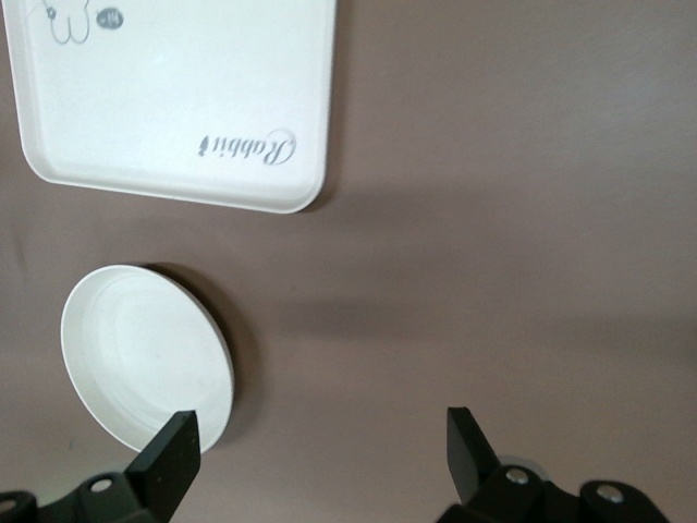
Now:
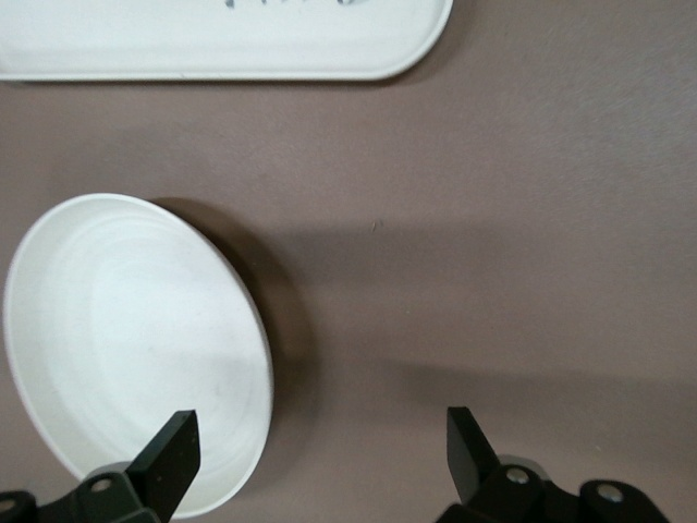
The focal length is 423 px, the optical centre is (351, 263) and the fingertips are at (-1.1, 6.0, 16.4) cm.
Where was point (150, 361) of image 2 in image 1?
[157, 364]
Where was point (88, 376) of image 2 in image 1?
[116, 372]
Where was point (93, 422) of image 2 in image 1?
[120, 401]
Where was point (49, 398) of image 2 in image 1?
[92, 386]
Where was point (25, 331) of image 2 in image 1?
[73, 344]
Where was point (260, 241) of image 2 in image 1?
[225, 294]
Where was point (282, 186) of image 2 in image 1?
[237, 263]
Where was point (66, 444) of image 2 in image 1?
[105, 415]
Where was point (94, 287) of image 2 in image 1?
[118, 316]
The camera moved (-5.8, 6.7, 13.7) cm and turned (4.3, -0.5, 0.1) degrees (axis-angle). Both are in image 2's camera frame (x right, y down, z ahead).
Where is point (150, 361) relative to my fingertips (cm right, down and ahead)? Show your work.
Same point in image 1: (157, 364)
Lens distortion: small
With the camera's turn undone = (157, 364) rotated by (-4.3, 0.5, -0.1) degrees = (158, 398)
Parallax in y = 398 - 361 = 37 px
Pixels from centre = 398 - 263 = 135 px
Depth = (focal length · move down - pixels from centre · move ahead) / parallax = (423 · 6.7 - 135 · 13.7) / 37 = (2834.1 - 1849.5) / 37 = 984.6 / 37 = 26.6 cm
Right of the camera = (x - centre x) · depth / focal length = (150 - 351) · 26.6 / 423 = -12.6 cm
Down from the camera = (y - centre y) · depth / focal length = (361 - 263) · 26.6 / 423 = 6.2 cm
Offset = (right, down, depth) - fingertips = (-12.6, 6.2, 26.6) - (-1.1, 6.0, 16.4) = (-11.5, 0.2, 10.2) cm
If I closed now, would that point be between the fingertips? no
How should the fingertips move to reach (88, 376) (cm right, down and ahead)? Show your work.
Same point in image 1: (116, 372)
Lens distortion: small
With the camera's turn undone = (116, 372) rotated by (-4.3, 0.5, -0.1) degrees = (116, 406)
Parallax in y = 406 - 376 = 30 px
Pixels from centre = 406 - 263 = 143 px
Depth = (focal length · move down - pixels from centre · move ahead) / parallax = (423 · 6.7 - 143 · 13.7) / 30 = (2834.1 - 1959.1) / 30 = 875 / 30 = 29.2 cm
Right of the camera ≈ -18.3 cm
Down from the camera ≈ 8.0 cm
Offset = (right, down, depth) - fingertips = (-18.3, 8.0, 29.2) - (-1.1, 6.0, 16.4) = (-17.2, 2.0, 12.8) cm
If I closed now, would that point be between the fingertips? no
